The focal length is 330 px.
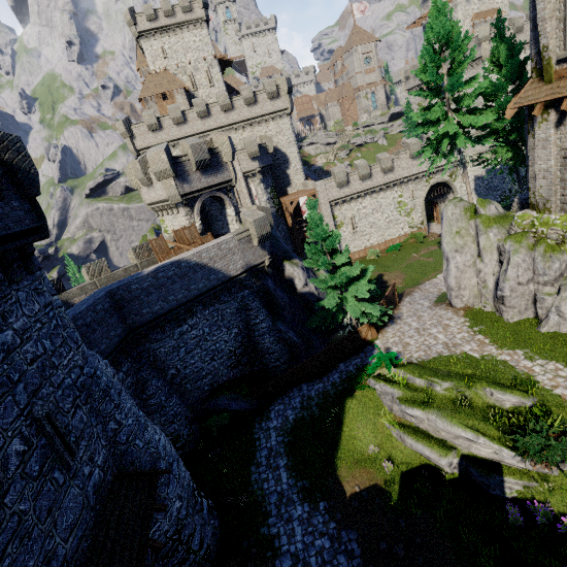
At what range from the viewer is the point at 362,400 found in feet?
59.0

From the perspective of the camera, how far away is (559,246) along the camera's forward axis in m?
17.1

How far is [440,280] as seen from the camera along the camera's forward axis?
31.5 metres

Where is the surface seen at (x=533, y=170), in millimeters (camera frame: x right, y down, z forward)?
(13415, -6092, 17613)

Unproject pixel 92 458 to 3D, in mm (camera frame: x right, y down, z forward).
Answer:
(-5811, 5287, 10151)

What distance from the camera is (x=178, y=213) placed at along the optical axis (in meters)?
24.6

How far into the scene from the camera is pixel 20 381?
825 cm

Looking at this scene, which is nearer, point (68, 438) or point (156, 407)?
point (68, 438)

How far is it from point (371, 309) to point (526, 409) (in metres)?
9.27

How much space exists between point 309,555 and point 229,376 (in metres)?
12.0

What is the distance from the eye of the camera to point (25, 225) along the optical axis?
31.8 feet

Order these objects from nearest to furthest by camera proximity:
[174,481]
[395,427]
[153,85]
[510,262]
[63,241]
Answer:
[174,481] → [395,427] → [510,262] → [153,85] → [63,241]

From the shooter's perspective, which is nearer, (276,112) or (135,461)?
(135,461)

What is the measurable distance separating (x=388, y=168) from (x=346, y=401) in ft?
102

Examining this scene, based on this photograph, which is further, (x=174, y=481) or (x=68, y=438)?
(x=174, y=481)

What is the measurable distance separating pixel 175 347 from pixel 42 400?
38.3 feet

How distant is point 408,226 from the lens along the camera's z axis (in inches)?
1723

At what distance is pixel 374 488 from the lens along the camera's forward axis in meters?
14.8

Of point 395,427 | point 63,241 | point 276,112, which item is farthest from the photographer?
point 63,241

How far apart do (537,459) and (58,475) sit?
48.7 ft

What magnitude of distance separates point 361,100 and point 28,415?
8625 cm

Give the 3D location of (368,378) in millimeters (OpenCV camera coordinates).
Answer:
(4716, 5249, 18493)

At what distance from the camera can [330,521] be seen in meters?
14.0
